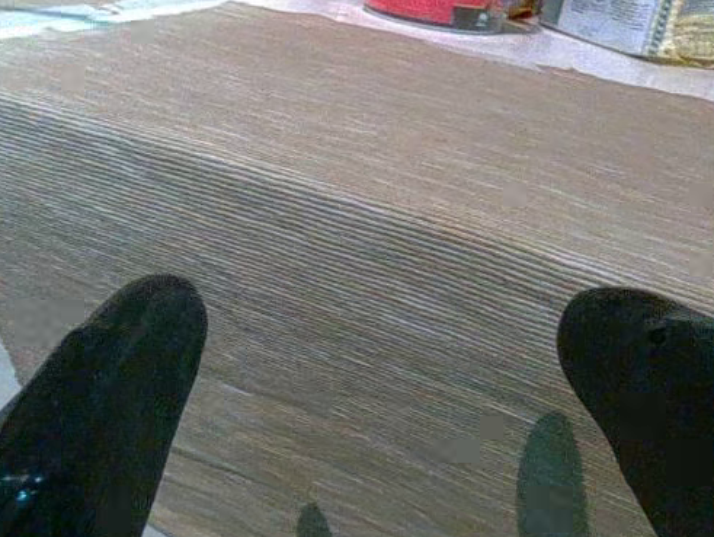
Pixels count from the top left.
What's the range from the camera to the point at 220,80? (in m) Approximately 0.200 m.
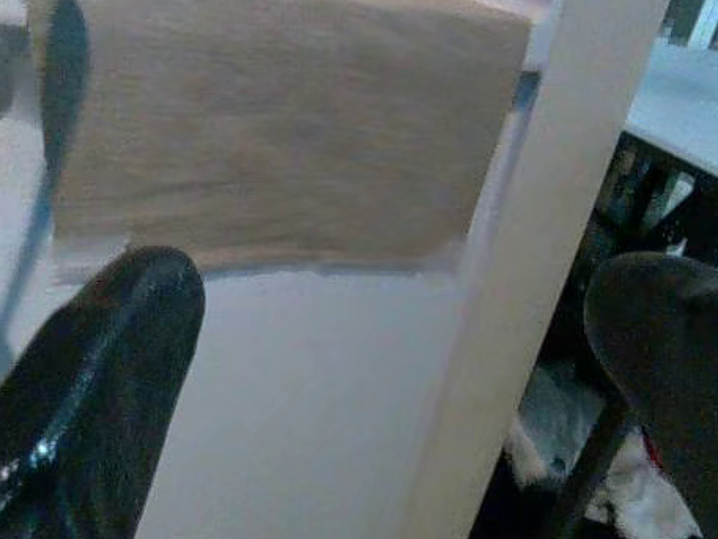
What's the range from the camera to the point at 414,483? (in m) Approximately 0.709 m.
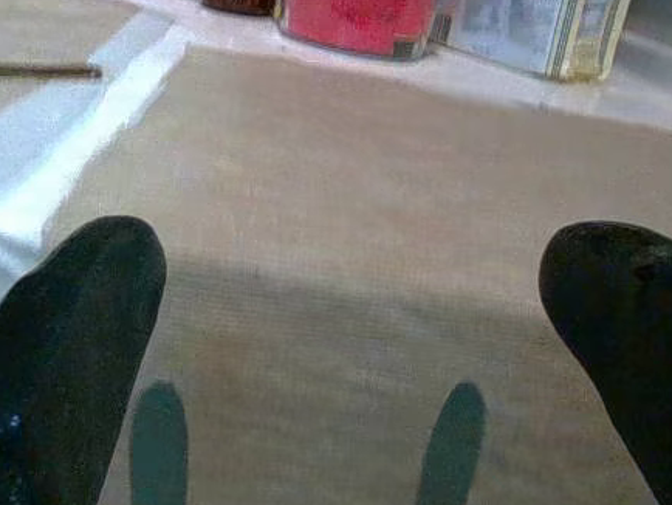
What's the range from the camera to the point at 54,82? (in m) Approximately 0.228 m.
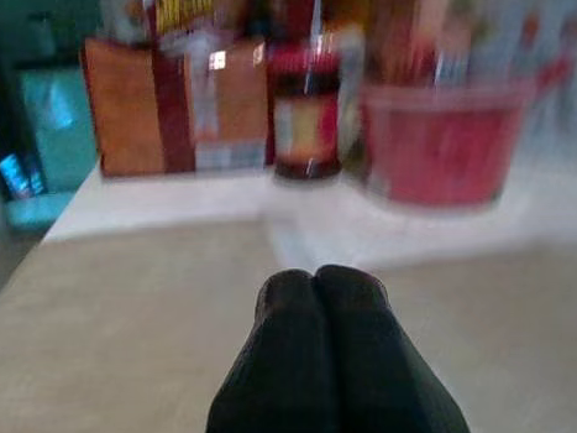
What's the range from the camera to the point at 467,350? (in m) Approximately 0.217 m.
